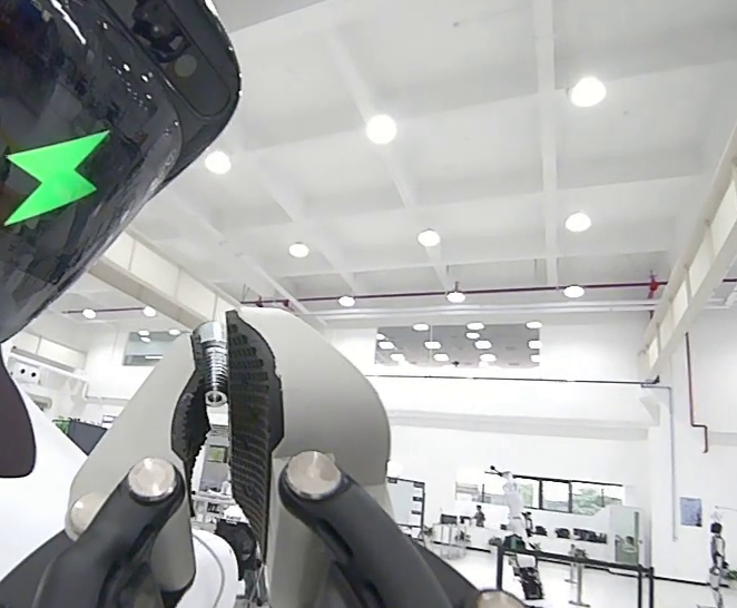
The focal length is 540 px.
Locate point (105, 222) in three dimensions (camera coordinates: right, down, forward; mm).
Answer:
(-144, -45, 274)

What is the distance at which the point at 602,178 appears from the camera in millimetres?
5697

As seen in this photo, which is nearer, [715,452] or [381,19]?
[381,19]

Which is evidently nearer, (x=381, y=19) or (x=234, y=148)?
(x=381, y=19)

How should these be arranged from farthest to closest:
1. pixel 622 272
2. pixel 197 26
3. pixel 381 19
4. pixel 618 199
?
pixel 622 272 > pixel 618 199 > pixel 381 19 > pixel 197 26

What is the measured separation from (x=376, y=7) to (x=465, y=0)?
621 mm

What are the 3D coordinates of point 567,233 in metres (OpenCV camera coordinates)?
(2.179, -0.789, 6.646)

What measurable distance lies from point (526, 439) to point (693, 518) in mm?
2040

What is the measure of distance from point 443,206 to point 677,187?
7.396 ft

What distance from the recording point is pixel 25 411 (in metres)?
0.255

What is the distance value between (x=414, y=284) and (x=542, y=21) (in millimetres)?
4087

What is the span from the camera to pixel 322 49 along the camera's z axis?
4.263 m

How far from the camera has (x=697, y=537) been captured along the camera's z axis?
6.674m

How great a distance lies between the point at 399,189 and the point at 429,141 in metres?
0.682

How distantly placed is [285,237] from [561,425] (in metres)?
4.333

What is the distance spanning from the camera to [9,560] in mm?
175

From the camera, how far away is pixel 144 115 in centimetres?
26.3

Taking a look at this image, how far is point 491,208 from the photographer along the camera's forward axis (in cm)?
617.9

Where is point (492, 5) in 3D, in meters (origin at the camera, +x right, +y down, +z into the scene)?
(0.832, -2.095, 4.087)

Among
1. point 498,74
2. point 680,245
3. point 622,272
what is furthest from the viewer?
point 622,272

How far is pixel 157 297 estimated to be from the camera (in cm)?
639.6

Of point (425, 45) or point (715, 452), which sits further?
point (715, 452)

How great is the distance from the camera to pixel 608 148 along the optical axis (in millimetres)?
5463
